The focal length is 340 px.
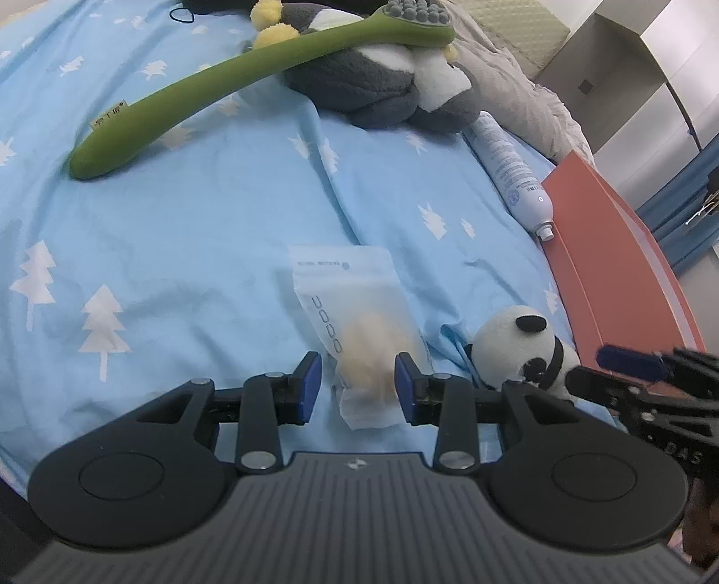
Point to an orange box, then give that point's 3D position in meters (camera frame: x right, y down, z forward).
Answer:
(611, 251), at (0.288, -0.035, 0.304)

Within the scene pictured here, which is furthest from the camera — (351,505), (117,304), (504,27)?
(504,27)

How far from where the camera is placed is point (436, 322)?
22.0 cm

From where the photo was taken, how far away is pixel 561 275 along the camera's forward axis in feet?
1.211

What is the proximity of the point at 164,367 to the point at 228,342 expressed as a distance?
36mm

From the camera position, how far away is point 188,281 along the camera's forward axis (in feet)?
0.532

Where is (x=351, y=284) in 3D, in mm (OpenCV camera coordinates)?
(-4, 1, 185)

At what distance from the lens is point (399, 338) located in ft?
0.589

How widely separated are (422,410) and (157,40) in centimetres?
46.8

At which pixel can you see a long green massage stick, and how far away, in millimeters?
[216,90], 199 millimeters

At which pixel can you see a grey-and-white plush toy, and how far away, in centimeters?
[373,90], 30.9 centimeters

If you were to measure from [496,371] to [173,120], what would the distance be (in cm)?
26.8

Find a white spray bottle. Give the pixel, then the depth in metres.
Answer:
(512, 175), 0.406 metres

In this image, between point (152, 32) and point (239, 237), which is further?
point (152, 32)

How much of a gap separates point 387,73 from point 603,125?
203.5cm

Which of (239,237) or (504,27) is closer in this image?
(239,237)

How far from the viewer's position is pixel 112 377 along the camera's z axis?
4.68 inches

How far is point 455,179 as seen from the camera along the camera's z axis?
384 millimetres

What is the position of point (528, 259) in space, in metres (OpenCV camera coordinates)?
(0.197, -0.027, 0.360)

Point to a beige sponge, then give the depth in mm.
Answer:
(360, 328), 171 mm

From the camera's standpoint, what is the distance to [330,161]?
0.859ft

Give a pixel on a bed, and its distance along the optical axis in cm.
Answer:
[180,233], 17.7 cm

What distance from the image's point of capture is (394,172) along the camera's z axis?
1.050ft
